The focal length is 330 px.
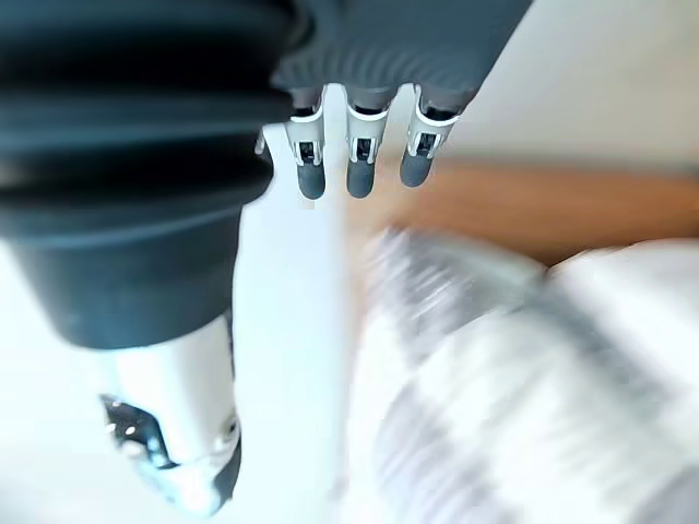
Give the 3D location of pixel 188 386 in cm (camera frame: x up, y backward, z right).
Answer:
(-2.5, -7.2, -3.3)

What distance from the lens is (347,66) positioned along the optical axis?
6.7 cm

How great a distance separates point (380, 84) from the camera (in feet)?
0.24

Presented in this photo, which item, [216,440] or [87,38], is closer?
[87,38]

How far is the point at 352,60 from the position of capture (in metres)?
0.07

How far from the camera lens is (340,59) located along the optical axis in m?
0.07

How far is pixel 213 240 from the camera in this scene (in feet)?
0.21

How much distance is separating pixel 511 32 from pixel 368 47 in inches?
1.17

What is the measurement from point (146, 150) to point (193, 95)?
1.1cm

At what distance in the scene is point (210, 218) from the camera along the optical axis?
59 millimetres

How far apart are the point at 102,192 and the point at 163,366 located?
37 millimetres

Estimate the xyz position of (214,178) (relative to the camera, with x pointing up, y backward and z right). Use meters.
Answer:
(0.016, -0.056, -0.021)

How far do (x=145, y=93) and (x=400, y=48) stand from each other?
48 millimetres

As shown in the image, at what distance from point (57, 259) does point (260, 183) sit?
0.114ft

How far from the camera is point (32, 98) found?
38mm

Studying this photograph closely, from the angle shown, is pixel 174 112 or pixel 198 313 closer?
pixel 174 112

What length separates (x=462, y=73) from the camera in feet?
0.25

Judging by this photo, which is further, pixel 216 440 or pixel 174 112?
pixel 216 440

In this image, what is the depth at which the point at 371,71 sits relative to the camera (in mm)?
69

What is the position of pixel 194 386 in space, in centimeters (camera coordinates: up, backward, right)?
(-2.5, -7.3, -3.2)
